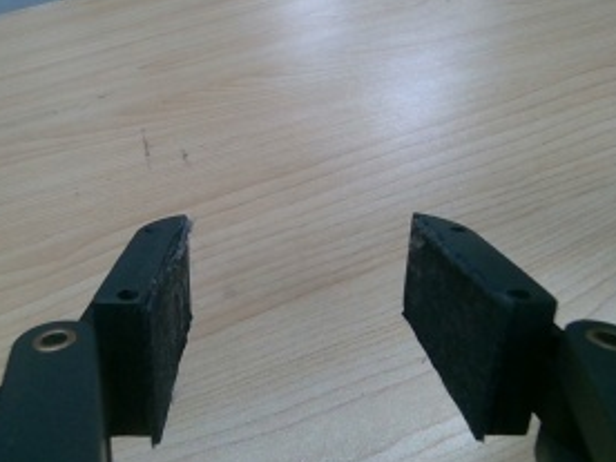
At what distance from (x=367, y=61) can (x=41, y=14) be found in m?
0.32

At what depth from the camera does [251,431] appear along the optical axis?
16.9cm

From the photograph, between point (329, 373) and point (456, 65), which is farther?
point (456, 65)

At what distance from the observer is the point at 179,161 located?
10.63 inches

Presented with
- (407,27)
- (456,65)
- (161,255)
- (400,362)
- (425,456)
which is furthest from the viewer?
(407,27)

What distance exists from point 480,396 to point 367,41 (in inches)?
12.35

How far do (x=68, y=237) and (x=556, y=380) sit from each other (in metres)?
0.22

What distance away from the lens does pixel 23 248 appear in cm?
22.9

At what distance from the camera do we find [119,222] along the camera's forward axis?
239 millimetres

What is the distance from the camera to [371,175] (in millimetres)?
256

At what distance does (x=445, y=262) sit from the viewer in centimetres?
9.2

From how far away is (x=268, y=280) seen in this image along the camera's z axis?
213 millimetres

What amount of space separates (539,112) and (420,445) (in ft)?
0.66

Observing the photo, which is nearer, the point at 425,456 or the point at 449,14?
the point at 425,456

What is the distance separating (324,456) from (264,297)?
0.07 m

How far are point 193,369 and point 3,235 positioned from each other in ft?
0.45

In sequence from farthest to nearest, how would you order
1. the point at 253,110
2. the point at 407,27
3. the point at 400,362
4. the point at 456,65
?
the point at 407,27 → the point at 456,65 → the point at 253,110 → the point at 400,362

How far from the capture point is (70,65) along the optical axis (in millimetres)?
354

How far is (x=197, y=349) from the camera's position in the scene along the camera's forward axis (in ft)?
0.62

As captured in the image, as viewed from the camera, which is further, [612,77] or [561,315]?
[612,77]

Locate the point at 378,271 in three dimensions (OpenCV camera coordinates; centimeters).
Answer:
(2.9, 1.7, 21.4)

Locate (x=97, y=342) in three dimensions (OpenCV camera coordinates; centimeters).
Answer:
(-3.1, 1.6, 6.7)

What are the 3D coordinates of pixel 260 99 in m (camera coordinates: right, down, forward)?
(-0.031, -0.084, 0.307)
